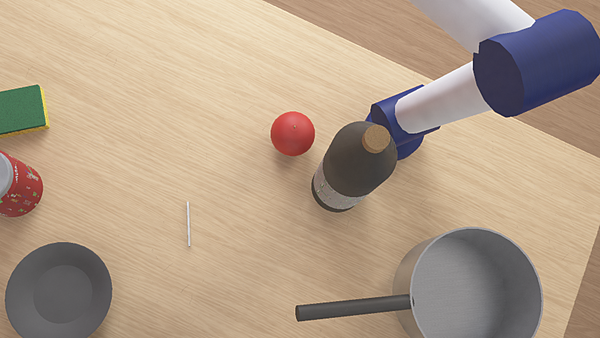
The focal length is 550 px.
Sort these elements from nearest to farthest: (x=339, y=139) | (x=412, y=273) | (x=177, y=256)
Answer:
1. (x=339, y=139)
2. (x=412, y=273)
3. (x=177, y=256)

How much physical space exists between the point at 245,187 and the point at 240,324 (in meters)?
0.221

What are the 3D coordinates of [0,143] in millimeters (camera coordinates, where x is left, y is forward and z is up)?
(491, 908, 41)

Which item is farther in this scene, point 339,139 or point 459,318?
point 459,318

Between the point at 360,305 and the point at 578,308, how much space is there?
1071 mm

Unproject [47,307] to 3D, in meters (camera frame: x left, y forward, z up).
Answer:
(0.390, 0.856, -0.214)

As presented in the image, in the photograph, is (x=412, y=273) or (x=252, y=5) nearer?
(x=412, y=273)

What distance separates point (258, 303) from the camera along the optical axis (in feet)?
2.915

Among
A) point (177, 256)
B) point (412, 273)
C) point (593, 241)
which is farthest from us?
point (593, 241)

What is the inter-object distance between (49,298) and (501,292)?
2.379ft

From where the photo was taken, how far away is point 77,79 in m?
0.942

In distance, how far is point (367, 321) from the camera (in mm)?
897

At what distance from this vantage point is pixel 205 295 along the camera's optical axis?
0.884 m

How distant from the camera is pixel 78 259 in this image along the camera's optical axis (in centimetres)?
86.9

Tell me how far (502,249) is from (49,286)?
2.333ft

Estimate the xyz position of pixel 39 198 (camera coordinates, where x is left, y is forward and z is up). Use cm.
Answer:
(41.5, 88.4, -4.6)

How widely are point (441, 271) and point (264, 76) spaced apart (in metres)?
0.449

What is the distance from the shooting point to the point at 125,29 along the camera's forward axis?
38.12 inches

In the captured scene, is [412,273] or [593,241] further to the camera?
[593,241]

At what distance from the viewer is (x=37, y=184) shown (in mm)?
868

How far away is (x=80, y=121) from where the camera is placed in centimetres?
92.7

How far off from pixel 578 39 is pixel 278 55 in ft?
1.882

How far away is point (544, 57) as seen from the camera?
486 millimetres
